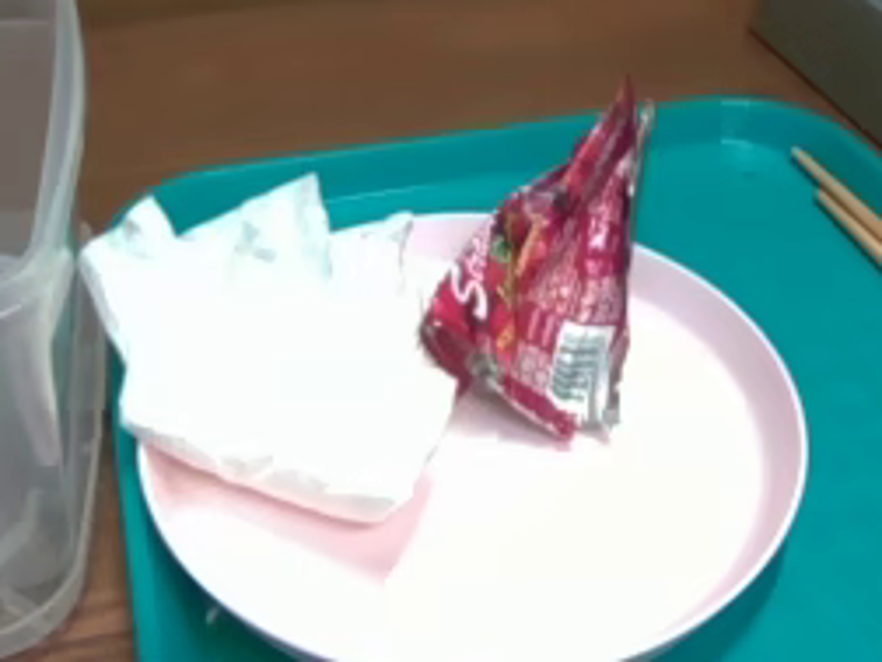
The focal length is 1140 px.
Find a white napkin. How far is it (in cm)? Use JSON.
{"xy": [260, 306], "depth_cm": 31.7}
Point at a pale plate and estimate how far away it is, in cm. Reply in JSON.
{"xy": [561, 551], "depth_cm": 30.2}
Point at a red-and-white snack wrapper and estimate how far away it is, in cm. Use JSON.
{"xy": [523, 327], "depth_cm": 34.1}
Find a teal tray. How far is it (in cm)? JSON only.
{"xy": [873, 632], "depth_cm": 28.8}
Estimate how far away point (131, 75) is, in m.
0.54
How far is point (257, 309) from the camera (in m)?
0.32
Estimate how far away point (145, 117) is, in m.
0.50
